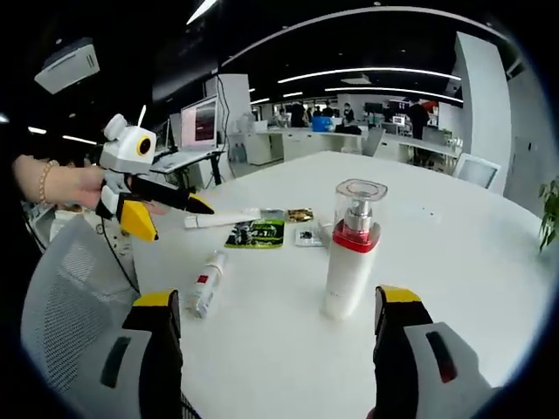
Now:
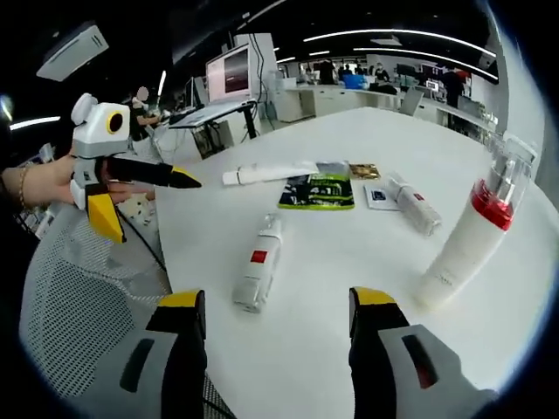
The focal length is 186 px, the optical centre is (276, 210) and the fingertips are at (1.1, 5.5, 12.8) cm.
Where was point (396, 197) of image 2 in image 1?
[321, 235]
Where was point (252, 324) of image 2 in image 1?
[198, 326]
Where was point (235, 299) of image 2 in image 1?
[186, 306]
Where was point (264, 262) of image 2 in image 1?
[205, 283]
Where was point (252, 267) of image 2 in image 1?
[197, 285]
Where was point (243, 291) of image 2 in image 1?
[190, 300]
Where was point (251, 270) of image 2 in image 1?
[196, 287]
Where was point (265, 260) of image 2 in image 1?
[207, 281]
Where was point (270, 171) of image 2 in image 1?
[223, 217]
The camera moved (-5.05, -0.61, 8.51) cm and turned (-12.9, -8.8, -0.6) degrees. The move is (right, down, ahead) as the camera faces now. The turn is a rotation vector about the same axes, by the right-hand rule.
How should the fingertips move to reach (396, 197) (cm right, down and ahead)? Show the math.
Match in image 1: (321, 235)
Lens distortion: too large to triangulate
Depth ≈ 24.3 cm
Right of the camera ≈ 18.7 cm
Down from the camera ≈ -2.0 cm
From the fingertips = (right, down, depth) - fingertips = (18.7, -2.0, 24.3) - (1.1, 5.5, 12.8) = (17.6, -7.5, 11.5) cm
Is that point where the fingertips would close? no
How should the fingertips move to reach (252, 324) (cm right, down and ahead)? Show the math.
Match in image 1: (198, 326)
Lens distortion: too large to triangulate
Depth ≈ 15.6 cm
Right of the camera ≈ -2.3 cm
Down from the camera ≈ 11.2 cm
From the fingertips = (right, down, depth) - fingertips = (-2.3, 11.2, 15.6) - (1.1, 5.5, 12.8) = (-3.4, 5.7, 2.8) cm
Is that point where the fingertips would close? no
